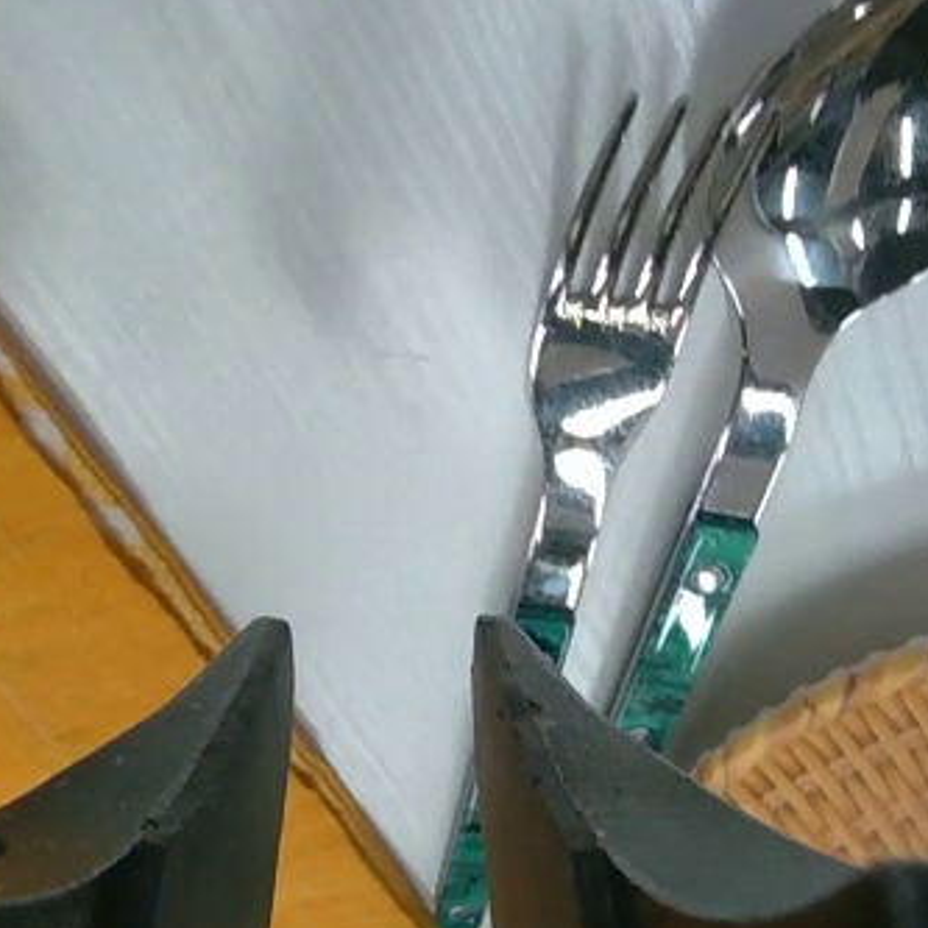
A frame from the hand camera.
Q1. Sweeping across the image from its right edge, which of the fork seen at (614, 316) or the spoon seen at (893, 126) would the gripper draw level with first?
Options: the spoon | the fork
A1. the spoon

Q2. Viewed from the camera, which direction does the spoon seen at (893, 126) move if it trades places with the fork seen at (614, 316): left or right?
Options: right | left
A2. left

